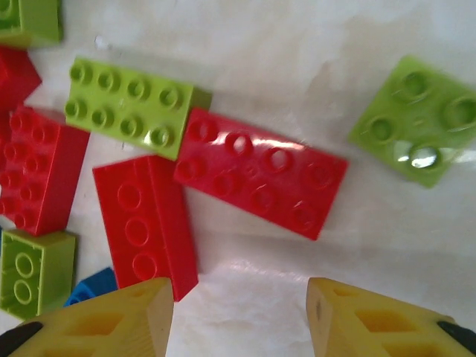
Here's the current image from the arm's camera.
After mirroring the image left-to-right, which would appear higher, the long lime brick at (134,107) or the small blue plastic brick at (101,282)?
the long lime brick
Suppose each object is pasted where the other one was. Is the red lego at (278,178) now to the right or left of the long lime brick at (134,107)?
left
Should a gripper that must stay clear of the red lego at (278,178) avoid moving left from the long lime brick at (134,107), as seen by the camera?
no
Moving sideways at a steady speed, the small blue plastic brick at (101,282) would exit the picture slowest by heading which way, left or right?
right
